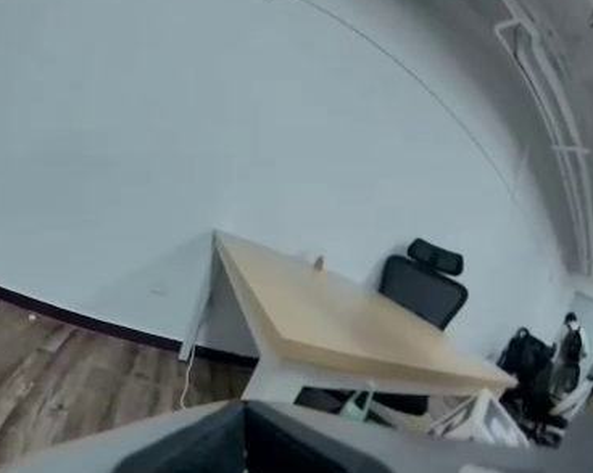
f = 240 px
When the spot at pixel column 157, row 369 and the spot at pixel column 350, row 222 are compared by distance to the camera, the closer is the spot at pixel column 157, row 369.
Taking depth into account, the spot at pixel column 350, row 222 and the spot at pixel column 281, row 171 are 0.48 m apart.
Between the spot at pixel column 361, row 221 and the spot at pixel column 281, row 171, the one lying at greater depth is the spot at pixel column 361, row 221.
